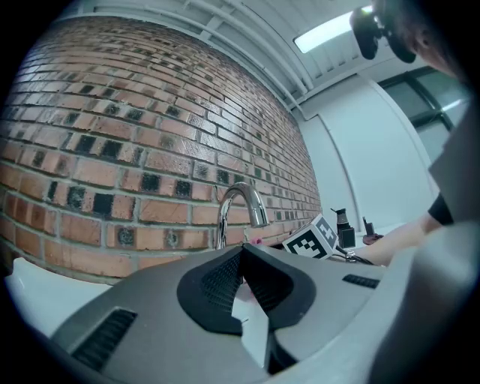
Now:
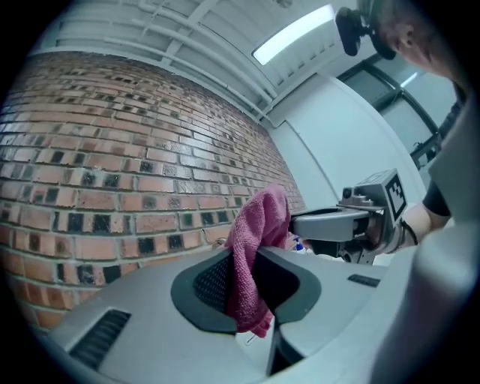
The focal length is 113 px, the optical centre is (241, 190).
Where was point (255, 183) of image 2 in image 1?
[277, 163]
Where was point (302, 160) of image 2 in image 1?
[327, 158]
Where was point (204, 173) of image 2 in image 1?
[229, 134]
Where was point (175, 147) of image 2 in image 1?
[204, 103]
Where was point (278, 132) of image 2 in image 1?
[308, 125]
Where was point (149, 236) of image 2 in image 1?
[157, 174]
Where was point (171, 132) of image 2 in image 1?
[203, 90]
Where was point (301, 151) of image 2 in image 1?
[329, 148]
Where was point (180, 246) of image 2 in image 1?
[187, 195]
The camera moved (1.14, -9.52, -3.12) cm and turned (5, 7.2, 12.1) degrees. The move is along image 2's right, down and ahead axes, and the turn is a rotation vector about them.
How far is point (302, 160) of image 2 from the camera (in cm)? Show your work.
Match in image 1: (327, 158)
Lens distortion: too large to triangulate
Depth by eye ~ 140.3 cm
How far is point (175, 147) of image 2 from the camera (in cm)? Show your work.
Match in image 1: (204, 103)
Lens distortion: too large to triangulate
Depth by eye ~ 41.0 cm
